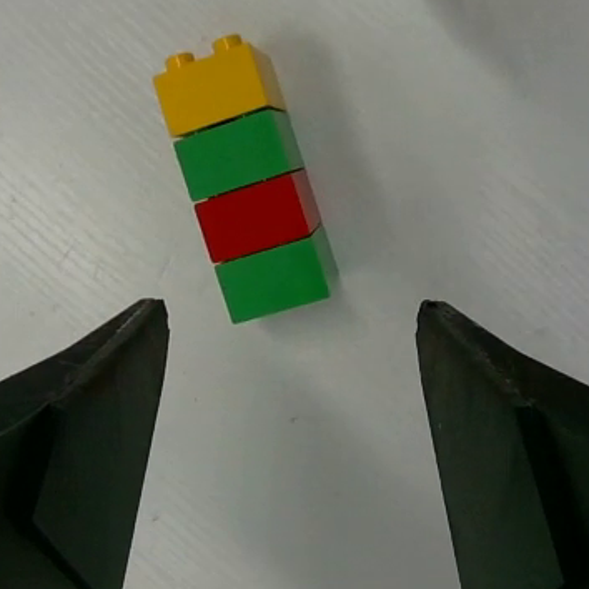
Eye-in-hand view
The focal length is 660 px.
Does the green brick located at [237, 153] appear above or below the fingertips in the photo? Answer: Above.
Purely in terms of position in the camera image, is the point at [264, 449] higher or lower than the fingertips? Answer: Lower.
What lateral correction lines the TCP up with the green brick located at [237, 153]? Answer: Left: 1.6 cm.
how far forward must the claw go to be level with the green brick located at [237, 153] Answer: 6.1 cm.
